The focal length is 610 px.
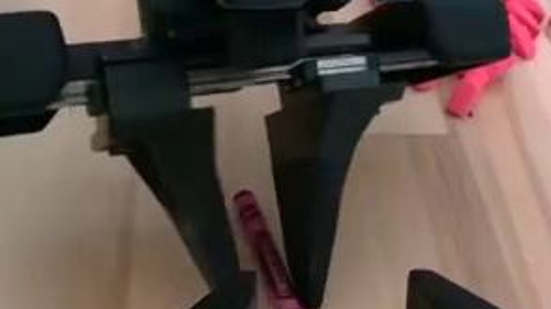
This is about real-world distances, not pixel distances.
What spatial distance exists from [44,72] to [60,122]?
113 millimetres

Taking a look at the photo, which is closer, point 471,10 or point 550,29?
point 471,10

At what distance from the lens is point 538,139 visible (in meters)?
0.272

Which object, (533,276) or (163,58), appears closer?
(163,58)

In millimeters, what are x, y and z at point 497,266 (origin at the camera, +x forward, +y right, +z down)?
(226, 84, 43)

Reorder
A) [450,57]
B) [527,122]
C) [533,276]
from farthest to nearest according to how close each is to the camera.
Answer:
[527,122], [533,276], [450,57]

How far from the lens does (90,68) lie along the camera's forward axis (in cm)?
17.3

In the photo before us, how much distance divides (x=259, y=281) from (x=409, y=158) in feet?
0.290

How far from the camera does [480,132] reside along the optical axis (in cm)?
27.3

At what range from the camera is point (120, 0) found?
12.69 inches

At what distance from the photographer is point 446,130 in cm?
27.3

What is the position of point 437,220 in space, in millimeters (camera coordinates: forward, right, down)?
(239, 64, 26)

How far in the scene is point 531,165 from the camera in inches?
10.29

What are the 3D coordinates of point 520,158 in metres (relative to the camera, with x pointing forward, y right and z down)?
(0.264, 0.107, 0.002)

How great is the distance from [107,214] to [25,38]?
9.4cm

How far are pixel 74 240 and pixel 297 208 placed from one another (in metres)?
0.084

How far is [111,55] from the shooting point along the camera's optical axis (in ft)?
0.569

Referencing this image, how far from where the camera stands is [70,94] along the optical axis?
0.557 feet

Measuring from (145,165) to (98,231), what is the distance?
53 millimetres

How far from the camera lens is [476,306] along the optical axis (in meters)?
0.087

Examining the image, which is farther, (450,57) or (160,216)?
(160,216)

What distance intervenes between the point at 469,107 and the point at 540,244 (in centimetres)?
7.3

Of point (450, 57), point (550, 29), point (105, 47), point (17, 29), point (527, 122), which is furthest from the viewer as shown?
point (550, 29)
